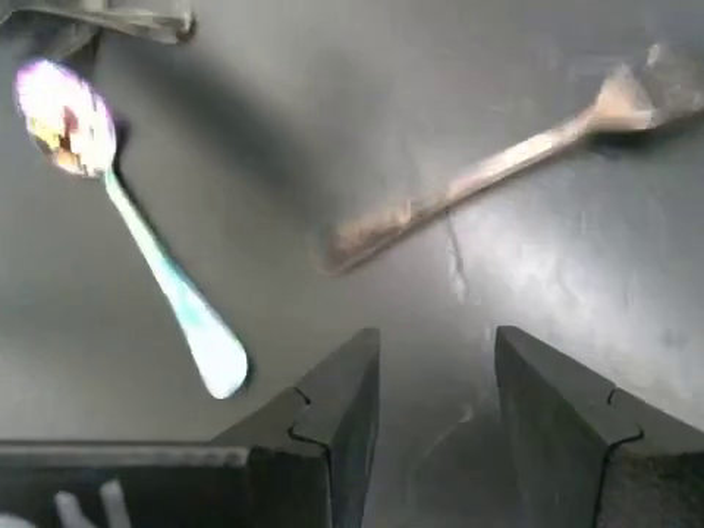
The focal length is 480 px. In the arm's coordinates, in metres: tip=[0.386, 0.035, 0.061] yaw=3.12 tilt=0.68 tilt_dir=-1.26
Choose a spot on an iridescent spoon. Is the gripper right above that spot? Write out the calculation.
Iridescent spoon: at (62, 109)
Going straight down, the gripper lands at: (472, 366)
Error right in the picture ≈ -0.187 m
Error up in the picture ≈ 0.121 m
Picture right, in the arm's axes = (cos(yaw), sin(yaw)) = (cos(3.12), sin(3.12)) = (-1.000, 0.022)
Picture up, in the arm's axes = (-sin(yaw), cos(yaw)) = (-0.022, -1.000)
Move = error right * picture right + error up * picture up = -0.187 * (-1.000, 0.022) + 0.121 * (-0.022, -1.000) = (0.184, -0.125) m
New position = tip + move = (0.386, 0.035) + (0.184, -0.125) = (0.570, -0.090) m
Length of the move = sqrt(0.184^2 + (-0.125)^2) = 0.222 m
Lined up (within 0.02 m)? 0.222 >= 0.02, so no
